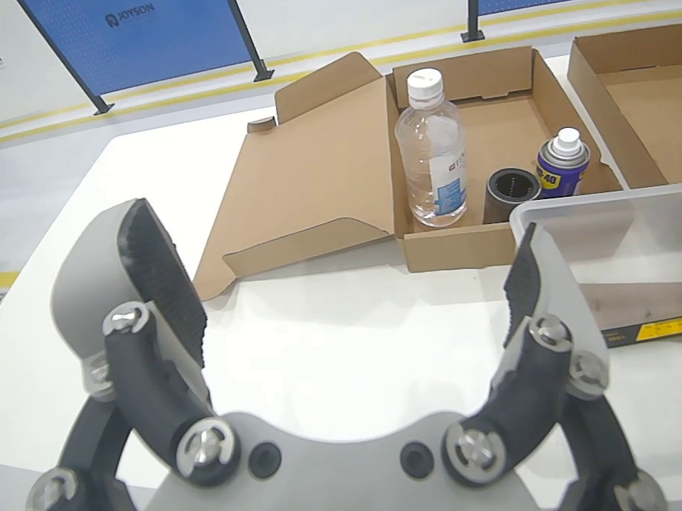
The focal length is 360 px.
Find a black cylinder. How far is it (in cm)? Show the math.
Pixel: (506, 194)
Edges: (486, 196), (536, 196)
Size in pixels = 536 − 486 = 50 px
Real size ≈ 4.7 cm
Depth = focal length × real size / size in pixels = 360 × 4.7 / 50 = 33.8 cm
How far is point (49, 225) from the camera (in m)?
2.119
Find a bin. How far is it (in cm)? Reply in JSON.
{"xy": [622, 199], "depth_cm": 29.0}
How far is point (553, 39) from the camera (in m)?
2.128
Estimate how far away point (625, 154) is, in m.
0.401
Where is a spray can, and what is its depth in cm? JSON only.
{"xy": [563, 163], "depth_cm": 33.1}
